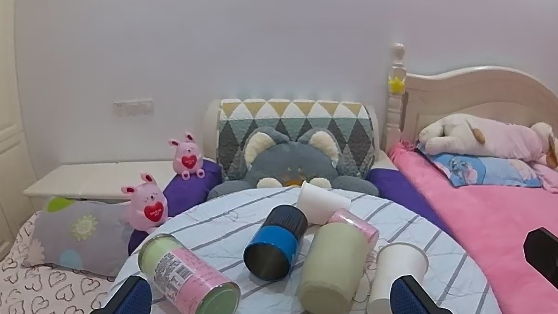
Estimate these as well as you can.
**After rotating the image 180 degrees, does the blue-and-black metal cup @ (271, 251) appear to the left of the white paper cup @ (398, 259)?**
no

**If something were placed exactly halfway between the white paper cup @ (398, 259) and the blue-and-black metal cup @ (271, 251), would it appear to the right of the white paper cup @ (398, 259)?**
no

